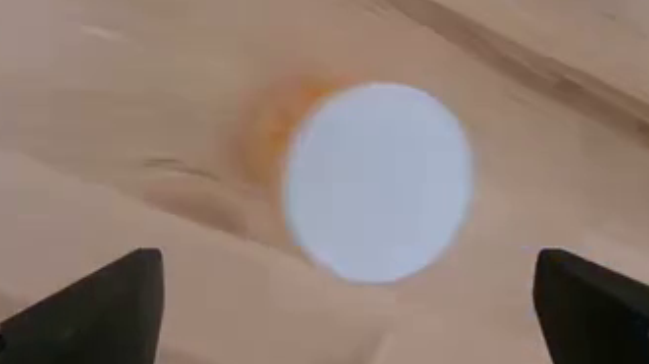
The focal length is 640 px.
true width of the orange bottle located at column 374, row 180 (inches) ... 1.7
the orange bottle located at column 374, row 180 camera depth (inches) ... 5.5
